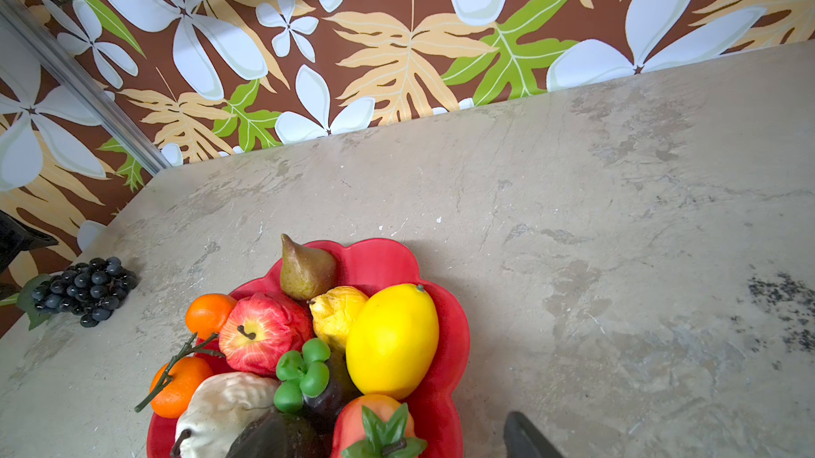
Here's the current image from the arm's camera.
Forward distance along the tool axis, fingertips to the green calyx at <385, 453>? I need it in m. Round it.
~0.04 m
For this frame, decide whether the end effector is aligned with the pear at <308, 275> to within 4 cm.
no
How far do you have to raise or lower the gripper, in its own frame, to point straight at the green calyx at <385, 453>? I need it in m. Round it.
down: 0.08 m
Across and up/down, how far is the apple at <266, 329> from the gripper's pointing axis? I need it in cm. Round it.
left: 10 cm / down: 7 cm
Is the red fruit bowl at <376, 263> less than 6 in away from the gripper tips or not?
no
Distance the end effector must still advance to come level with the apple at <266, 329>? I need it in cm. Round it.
~13 cm
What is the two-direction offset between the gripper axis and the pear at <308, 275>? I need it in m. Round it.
left: 0.07 m / down: 0.04 m
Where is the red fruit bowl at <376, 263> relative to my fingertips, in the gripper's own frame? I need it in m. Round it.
left: 0.01 m / down: 0.04 m / forward: 0.19 m
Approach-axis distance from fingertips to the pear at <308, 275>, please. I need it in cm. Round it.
~17 cm
